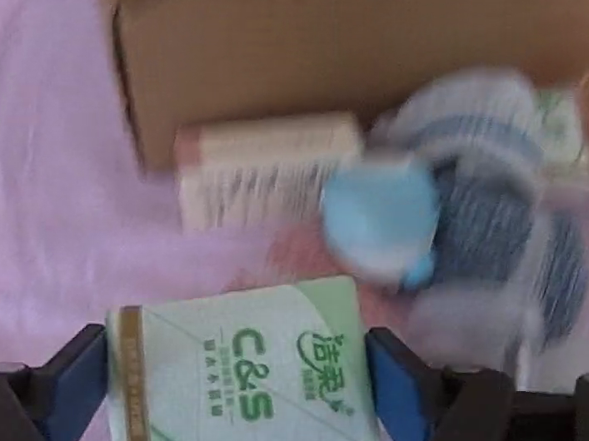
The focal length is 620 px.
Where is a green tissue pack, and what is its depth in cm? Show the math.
Pixel: (252, 381)
Opposite edges: (108, 403), (366, 366)
Size in the image = sqrt((366 - 108)^2 + (403 - 366)^2) = 261 px
True size ≈ 5.6 cm
Distance = focal length * true size / size in the image = 620 * 5.6 / 261 = 13.3 cm
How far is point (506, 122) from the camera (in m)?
0.25
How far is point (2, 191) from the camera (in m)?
0.29
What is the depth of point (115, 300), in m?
0.26
